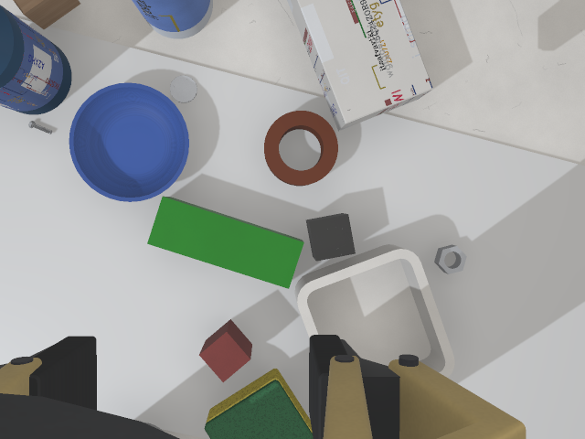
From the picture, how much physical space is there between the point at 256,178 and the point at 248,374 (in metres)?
0.149

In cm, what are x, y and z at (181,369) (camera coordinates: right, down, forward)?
(-8.4, 11.3, 36.2)

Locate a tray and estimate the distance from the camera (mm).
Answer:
(377, 307), 364 mm

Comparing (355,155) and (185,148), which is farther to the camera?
(355,155)

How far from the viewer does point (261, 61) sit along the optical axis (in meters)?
0.358

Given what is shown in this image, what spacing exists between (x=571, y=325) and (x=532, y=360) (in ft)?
0.137

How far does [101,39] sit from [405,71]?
221 mm

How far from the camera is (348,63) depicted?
1.060 ft

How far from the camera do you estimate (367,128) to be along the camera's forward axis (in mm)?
361

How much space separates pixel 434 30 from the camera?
0.363 meters

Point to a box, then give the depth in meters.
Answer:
(361, 56), 0.323 meters

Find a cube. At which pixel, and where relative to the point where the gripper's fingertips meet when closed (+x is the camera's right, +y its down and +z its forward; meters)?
[330,236], offset (0.052, -0.033, 0.197)

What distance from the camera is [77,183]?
0.353m

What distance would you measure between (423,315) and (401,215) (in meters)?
0.076

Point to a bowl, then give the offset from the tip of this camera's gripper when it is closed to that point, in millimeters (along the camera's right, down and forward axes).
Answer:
(129, 142), offset (-94, -101, 211)

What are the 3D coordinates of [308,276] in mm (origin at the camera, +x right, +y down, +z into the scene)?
(12, 42, 350)

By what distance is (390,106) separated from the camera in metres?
0.330

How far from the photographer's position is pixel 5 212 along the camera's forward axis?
351 mm

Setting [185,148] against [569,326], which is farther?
[569,326]

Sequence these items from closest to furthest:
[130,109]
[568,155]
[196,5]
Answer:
[196,5], [130,109], [568,155]

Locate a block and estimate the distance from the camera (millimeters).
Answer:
(226, 241), 336 millimeters

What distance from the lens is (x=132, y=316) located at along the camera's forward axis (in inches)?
14.13

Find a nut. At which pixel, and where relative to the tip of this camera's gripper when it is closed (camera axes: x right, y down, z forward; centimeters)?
(457,263), offset (15.1, -1.1, 22.5)
